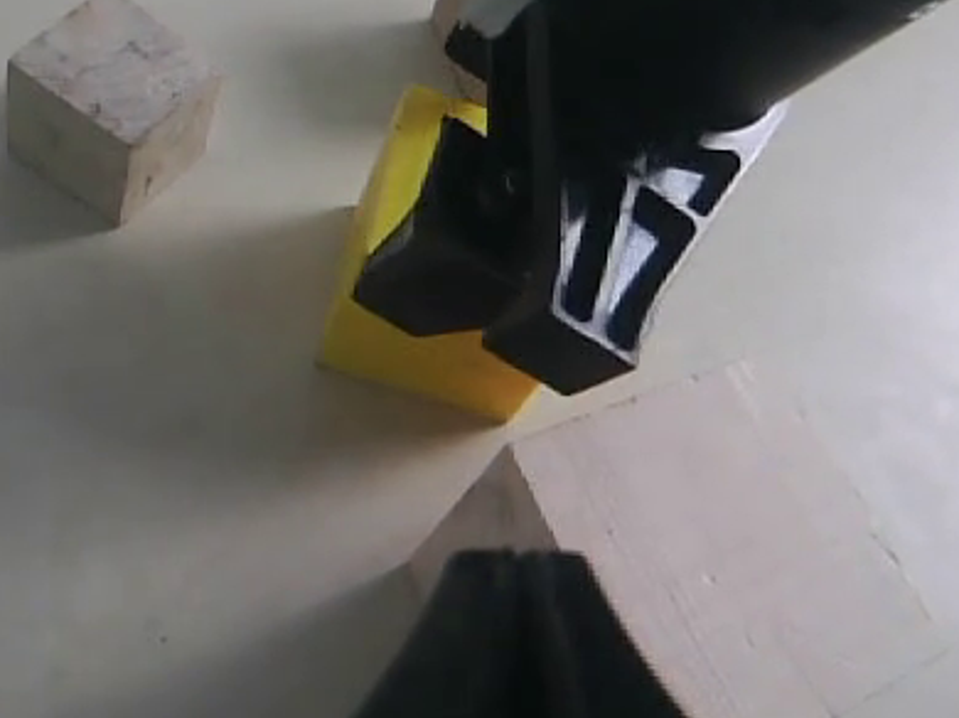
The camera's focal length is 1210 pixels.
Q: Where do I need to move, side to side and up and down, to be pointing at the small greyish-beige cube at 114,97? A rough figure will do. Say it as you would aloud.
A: One hundred seven millimetres left, fifteen millimetres up
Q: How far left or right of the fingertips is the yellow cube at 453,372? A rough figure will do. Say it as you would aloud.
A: Nineteen millimetres left
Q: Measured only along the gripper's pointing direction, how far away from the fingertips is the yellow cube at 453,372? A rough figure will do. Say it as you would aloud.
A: Two hundred six millimetres
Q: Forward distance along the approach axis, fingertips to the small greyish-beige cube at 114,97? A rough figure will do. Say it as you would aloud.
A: Two hundred sixteen millimetres
